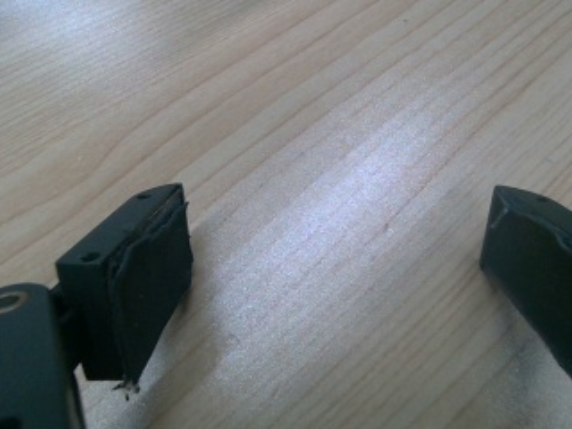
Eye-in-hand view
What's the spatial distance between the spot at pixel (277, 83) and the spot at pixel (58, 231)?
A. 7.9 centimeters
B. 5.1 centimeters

A.

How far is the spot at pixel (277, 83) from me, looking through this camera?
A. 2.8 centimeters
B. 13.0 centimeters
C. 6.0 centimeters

B.

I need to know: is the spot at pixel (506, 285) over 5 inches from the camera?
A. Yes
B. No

B.

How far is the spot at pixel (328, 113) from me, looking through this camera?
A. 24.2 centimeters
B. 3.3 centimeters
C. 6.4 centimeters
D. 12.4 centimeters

D.

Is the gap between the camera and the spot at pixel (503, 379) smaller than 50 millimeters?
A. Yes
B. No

B.

